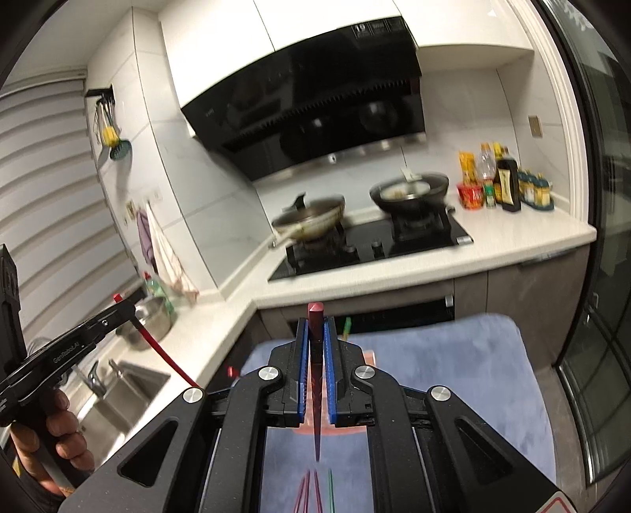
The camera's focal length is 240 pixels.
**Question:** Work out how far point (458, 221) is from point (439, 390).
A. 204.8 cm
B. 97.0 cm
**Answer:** B. 97.0 cm

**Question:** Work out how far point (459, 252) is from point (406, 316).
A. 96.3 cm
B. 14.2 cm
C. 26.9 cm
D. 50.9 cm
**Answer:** C. 26.9 cm

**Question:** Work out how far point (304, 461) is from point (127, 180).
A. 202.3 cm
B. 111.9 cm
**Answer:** B. 111.9 cm

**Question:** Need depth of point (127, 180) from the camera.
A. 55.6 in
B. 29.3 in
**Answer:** B. 29.3 in

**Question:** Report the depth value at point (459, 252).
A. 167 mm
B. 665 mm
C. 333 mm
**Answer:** B. 665 mm

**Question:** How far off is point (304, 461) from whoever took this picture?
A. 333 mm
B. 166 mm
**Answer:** A. 333 mm

